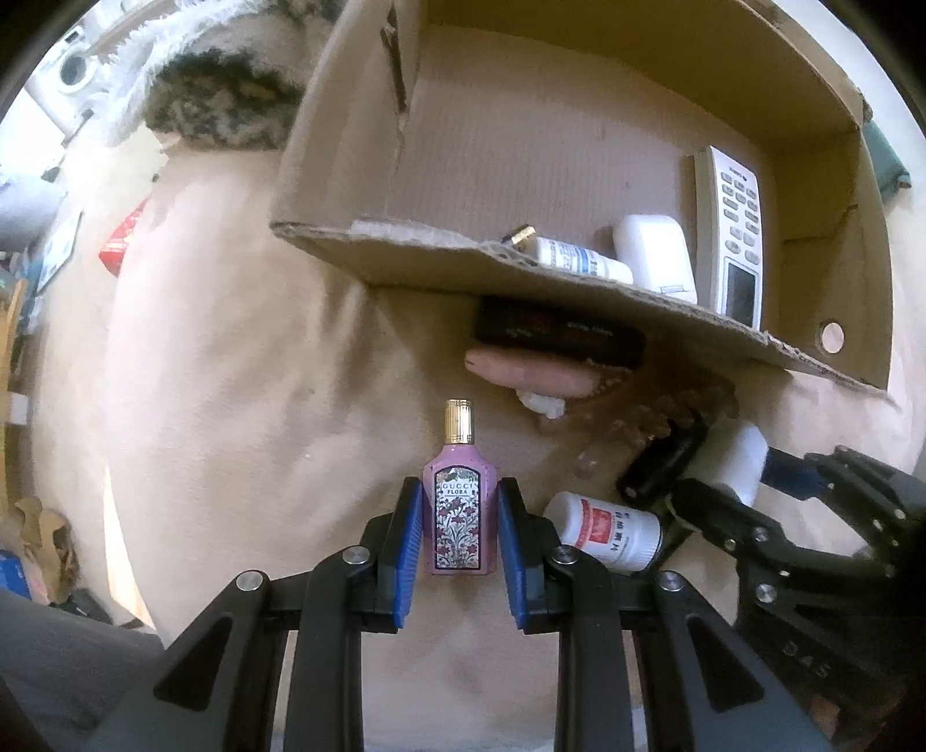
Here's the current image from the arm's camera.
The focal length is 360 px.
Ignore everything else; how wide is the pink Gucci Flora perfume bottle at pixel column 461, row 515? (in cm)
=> 2.3 centimeters.
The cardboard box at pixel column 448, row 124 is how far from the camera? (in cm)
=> 13.9 centimeters.
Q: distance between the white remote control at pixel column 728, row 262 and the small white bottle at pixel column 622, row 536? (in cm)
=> 15.2 centimeters.
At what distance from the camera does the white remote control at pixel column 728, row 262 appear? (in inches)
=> 5.6 inches.
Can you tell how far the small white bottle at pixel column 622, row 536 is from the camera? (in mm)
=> 114 millimeters.
